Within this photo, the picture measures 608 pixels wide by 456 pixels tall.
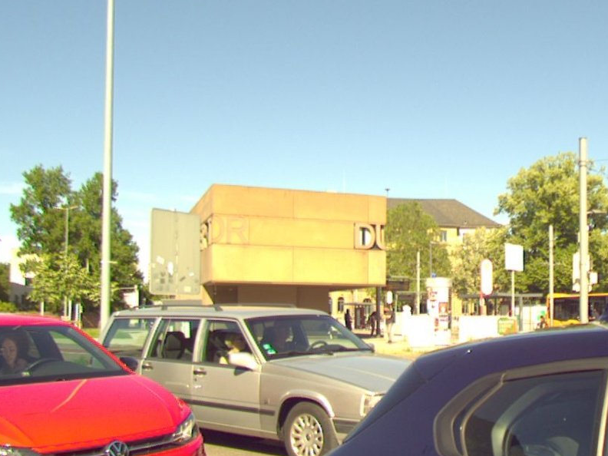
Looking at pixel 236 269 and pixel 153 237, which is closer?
pixel 153 237

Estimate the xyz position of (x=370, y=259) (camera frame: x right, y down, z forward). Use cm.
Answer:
(358, 163, 4047)

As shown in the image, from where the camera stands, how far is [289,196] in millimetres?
39774

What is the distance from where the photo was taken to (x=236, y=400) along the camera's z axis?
290 inches

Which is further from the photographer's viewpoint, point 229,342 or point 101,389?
point 229,342

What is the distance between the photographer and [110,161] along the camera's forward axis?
1734cm

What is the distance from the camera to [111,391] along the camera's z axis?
5291mm

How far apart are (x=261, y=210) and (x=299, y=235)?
7.36 ft

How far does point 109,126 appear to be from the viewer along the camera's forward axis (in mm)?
17383

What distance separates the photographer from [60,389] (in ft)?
16.9

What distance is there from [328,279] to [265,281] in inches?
129

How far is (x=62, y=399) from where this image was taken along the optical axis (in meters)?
5.01

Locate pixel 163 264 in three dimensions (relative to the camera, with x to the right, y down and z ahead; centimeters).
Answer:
(-266, 71, 1531)

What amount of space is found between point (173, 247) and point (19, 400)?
10335 mm

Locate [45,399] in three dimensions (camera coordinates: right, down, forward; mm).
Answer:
(-1565, 1033, 4922)

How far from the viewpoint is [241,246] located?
3887cm

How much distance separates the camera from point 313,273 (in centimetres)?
3963

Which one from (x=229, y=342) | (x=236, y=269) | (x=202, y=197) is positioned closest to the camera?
(x=229, y=342)

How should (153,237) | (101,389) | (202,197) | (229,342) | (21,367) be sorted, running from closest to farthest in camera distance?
(101,389)
(21,367)
(229,342)
(153,237)
(202,197)

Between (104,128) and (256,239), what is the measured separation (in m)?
22.0

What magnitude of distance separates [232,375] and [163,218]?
8.30 m

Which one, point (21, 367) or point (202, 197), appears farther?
point (202, 197)

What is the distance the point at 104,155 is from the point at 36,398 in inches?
506
